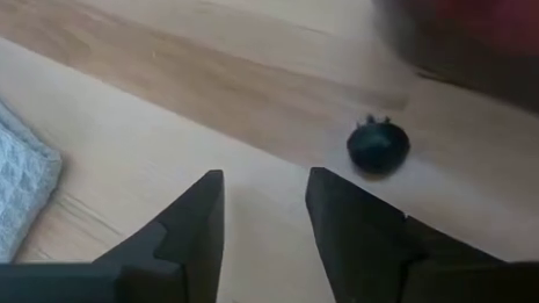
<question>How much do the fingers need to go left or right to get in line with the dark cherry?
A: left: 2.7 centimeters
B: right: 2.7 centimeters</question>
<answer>B</answer>
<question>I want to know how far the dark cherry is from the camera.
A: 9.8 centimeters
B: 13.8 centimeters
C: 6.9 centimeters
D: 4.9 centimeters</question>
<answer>A</answer>
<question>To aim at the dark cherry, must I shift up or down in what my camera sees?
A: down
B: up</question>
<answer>B</answer>
